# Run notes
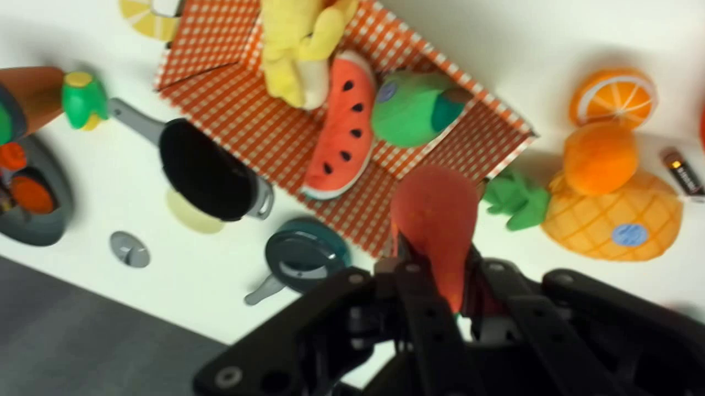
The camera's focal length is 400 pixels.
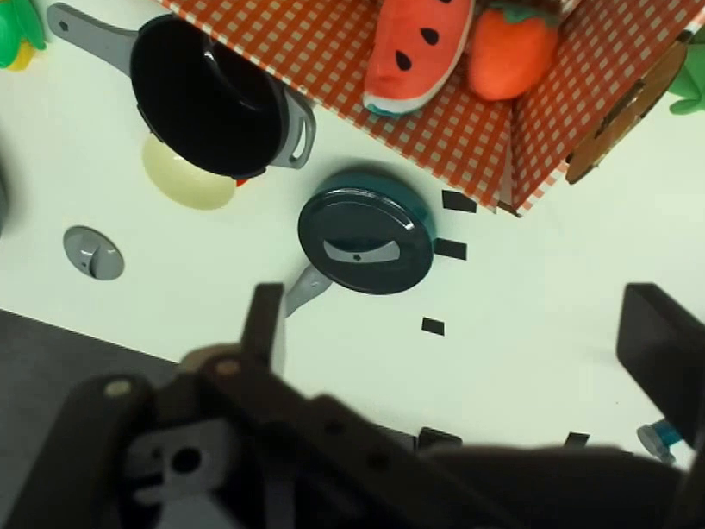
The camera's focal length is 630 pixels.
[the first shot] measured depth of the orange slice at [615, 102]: 306 mm
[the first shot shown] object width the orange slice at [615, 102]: 37 mm
